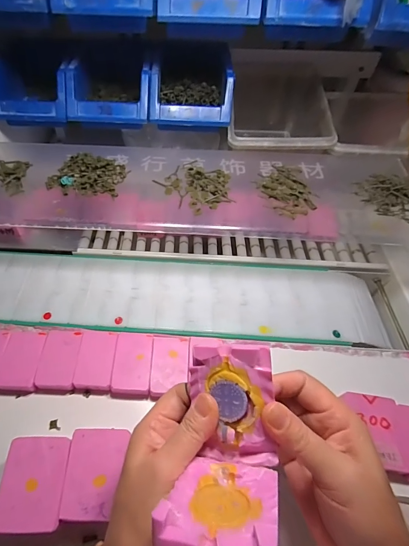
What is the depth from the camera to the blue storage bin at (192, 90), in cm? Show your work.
Opposite edges: (191, 42), (191, 128)
Actual size across the line of sight ~ 13.5 cm
Apparent size = 128 - 42 = 86 px
Focal length ~ 310 px
Depth = focal length * actual size / apparent size = 310 * 13.5 / 86 = 48.7 cm
